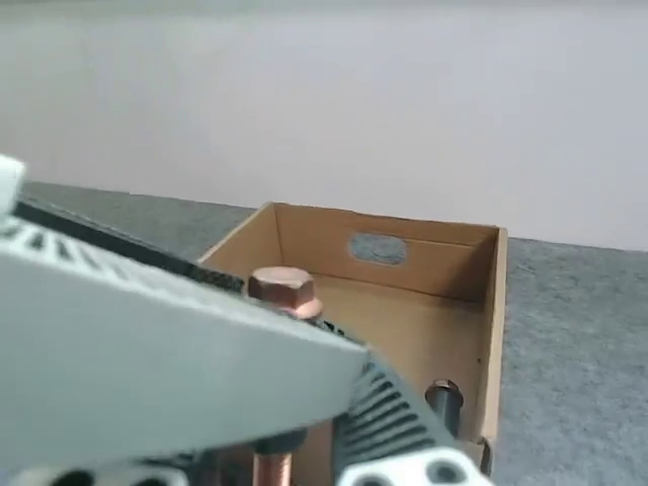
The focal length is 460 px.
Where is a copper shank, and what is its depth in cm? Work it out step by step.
Pixel: (270, 471)
Edges: (253, 469), (291, 469)
Size in the image = 291 - 253 = 38 px
Real size ≈ 1.0 cm
Depth = focal length × real size / size in the image = 460 × 1.0 / 38 = 12.1 cm
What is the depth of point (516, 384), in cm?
28.5
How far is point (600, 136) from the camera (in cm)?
38.9
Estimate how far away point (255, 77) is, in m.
0.467
